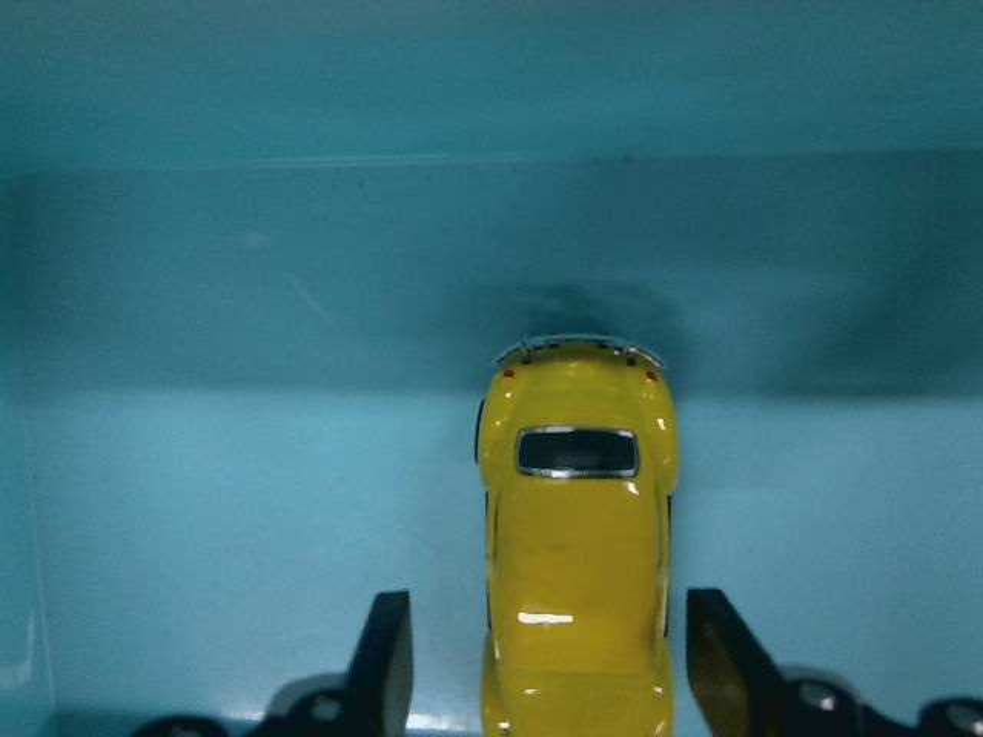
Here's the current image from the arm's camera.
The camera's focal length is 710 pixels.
the yellow beetle car seen at (575, 441) side-to-side offset = Right by 0.5 cm
the yellow beetle car seen at (575, 441) z-depth = 15.3 cm
